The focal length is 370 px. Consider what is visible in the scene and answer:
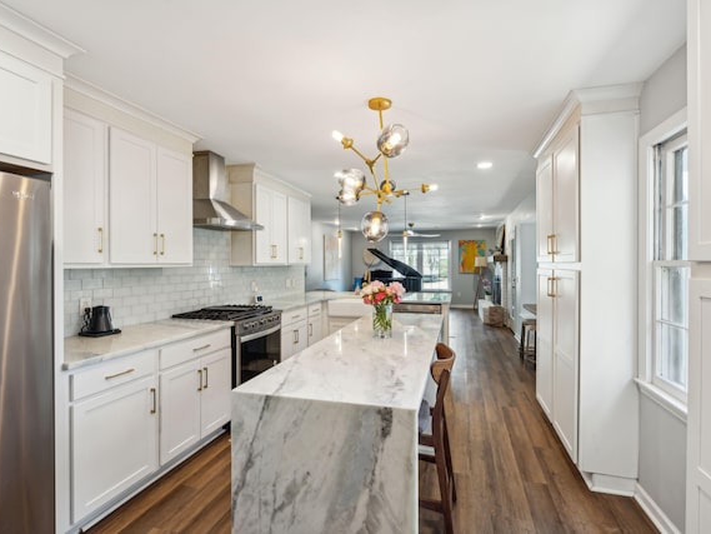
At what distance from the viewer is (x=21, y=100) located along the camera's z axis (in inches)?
65.1

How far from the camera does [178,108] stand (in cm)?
249

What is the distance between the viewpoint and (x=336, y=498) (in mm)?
1384

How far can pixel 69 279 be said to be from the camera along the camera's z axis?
241 centimetres

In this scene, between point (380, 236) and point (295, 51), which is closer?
point (295, 51)

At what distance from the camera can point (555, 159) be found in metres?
2.76

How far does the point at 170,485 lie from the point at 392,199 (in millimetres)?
4700

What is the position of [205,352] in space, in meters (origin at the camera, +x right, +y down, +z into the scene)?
(-1.09, 0.62, 2.72)

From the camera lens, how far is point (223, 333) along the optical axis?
115 inches

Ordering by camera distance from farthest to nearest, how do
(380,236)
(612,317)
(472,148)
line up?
(472,148), (380,236), (612,317)

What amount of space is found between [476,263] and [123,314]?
919 centimetres

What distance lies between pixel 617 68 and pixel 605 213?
0.77 meters

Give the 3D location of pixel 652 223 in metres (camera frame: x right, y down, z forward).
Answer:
(1.65, -0.24, 2.02)

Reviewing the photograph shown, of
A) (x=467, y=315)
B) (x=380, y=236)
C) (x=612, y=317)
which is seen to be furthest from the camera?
(x=467, y=315)

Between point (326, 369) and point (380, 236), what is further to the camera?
point (380, 236)

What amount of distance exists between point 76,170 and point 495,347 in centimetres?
589

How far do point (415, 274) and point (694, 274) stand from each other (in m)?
6.03

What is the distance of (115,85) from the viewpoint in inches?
86.0

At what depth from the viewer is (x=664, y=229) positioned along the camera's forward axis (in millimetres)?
1988

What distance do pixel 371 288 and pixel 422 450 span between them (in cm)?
139

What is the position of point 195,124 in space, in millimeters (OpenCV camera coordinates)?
(-1187, -1060, 2780)

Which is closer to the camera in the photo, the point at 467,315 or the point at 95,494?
the point at 95,494

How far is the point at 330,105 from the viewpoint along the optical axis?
2.44 meters
